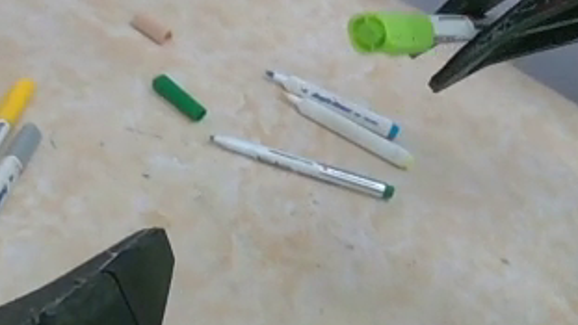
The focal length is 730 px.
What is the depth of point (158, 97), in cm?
50.1
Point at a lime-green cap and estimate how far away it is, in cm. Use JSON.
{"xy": [378, 34], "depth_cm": 20.6}
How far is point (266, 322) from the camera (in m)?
0.399
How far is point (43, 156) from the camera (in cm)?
42.3
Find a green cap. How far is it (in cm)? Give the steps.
Position in the image: (162, 82)
Opposite edges: (154, 78), (202, 117)
Apparent size = sqrt((202 - 154)**2 + (117 - 78)**2) = 62 px
Actual size ~ 4.4 cm
Depth = focal length * actual size / apparent size = 730 * 4.4 / 62 = 51.8 cm
